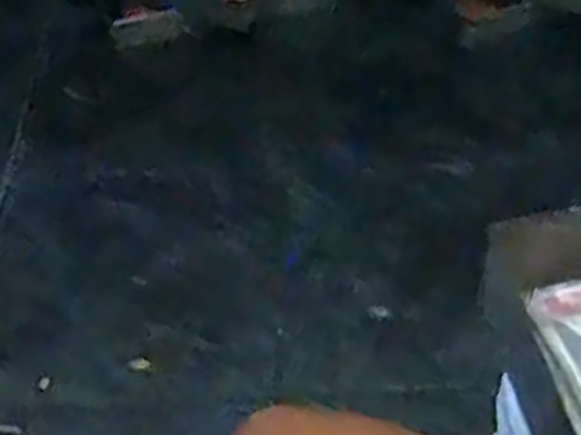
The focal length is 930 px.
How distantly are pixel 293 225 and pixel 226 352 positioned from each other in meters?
0.204

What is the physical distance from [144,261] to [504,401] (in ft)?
2.055

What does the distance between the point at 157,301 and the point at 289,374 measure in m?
0.190

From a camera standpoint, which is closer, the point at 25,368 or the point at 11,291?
the point at 25,368

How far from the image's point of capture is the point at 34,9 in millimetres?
1694

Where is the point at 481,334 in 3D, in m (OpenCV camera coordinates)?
(0.238, 0.146, 1.139)

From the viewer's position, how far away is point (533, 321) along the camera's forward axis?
790mm

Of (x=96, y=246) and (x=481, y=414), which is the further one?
(x=96, y=246)

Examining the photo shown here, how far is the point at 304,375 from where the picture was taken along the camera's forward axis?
1186 millimetres

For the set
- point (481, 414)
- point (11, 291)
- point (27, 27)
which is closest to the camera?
point (481, 414)

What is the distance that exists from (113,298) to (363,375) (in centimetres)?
33.3

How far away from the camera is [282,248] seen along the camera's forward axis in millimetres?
1295

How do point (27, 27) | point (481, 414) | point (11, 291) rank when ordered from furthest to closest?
point (27, 27), point (11, 291), point (481, 414)

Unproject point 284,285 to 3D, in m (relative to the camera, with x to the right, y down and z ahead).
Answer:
(-0.008, 0.087, 1.202)

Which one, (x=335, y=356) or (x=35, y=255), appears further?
(x=35, y=255)

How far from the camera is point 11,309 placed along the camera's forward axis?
1279mm

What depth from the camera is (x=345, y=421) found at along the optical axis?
51.6cm

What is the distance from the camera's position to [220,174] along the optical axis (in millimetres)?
1326

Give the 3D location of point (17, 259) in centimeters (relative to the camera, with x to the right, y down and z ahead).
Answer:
(-37.1, 5.8, 133.0)

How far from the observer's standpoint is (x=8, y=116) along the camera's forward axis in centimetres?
168.0

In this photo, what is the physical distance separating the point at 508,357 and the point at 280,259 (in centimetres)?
35.1

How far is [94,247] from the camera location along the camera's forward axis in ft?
4.342

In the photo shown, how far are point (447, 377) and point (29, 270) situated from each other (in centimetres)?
58.7
